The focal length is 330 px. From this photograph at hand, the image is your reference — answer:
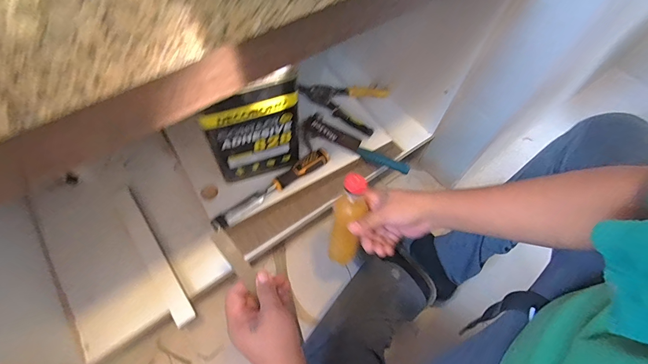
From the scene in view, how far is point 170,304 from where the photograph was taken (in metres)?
0.580

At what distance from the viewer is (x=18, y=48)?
0.525 feet

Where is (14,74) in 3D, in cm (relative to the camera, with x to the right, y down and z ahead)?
(-15.8, -5.5, 16.7)

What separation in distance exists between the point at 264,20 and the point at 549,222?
0.379m

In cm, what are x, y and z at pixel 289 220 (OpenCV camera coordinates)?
(-7.3, 7.9, 67.6)

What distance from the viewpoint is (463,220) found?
44.2cm

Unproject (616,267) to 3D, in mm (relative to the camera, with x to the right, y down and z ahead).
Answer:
(182, 53, 202)

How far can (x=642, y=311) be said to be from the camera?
19.3 centimetres

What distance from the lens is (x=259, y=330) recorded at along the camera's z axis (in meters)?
0.368

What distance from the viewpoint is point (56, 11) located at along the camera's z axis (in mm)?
158

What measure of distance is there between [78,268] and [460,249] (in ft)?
2.453

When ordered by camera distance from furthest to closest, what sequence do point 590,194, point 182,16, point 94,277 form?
1. point 94,277
2. point 590,194
3. point 182,16

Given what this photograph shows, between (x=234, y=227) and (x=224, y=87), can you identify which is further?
(x=234, y=227)

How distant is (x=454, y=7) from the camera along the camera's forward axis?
568 millimetres

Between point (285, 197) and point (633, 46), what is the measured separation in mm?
1128

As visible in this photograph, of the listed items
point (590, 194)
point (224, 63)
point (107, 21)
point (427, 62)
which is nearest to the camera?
point (107, 21)

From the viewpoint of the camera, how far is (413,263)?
72.8 cm

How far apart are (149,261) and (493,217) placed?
59.5 cm

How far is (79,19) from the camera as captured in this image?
0.167 metres

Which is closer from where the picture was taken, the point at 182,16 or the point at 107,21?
the point at 107,21

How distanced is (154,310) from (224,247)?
0.280m

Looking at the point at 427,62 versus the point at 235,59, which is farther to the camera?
the point at 427,62

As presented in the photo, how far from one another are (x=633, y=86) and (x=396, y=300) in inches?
45.02
